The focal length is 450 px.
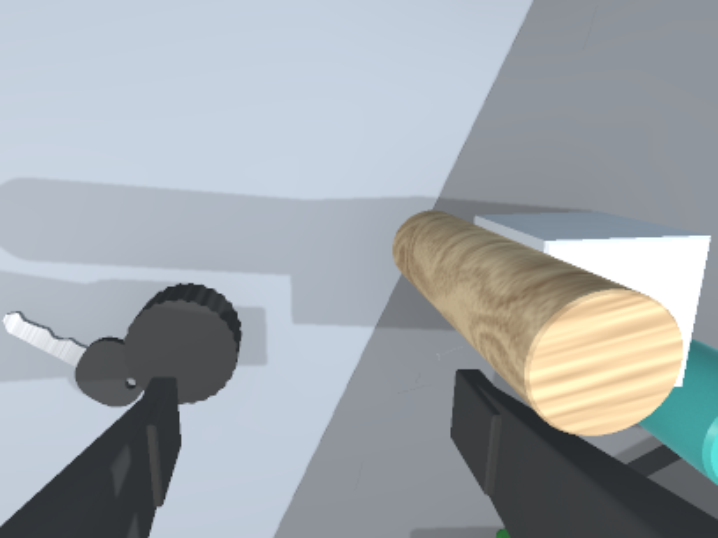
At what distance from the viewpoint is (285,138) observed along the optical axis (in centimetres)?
13.6

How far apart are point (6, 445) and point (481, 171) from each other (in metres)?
0.19

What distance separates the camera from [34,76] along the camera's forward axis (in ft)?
0.39

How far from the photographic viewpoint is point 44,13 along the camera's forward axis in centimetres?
11.4

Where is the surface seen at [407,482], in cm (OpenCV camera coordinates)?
(1.7, 8.0, 17.9)

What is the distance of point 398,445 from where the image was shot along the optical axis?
0.569ft

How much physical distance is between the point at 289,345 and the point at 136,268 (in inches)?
2.27

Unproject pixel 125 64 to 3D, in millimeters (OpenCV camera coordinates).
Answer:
(-69, -61, 122)

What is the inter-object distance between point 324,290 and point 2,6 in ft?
0.42

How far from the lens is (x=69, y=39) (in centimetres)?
11.7

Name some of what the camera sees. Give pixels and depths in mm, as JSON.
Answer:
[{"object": "cap", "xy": [185, 341], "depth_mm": 131}, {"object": "key", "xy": [88, 361], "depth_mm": 141}]

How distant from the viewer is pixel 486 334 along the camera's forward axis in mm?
87

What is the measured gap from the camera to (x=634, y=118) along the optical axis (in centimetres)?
15.5

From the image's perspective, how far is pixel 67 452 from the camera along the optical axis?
0.15 metres
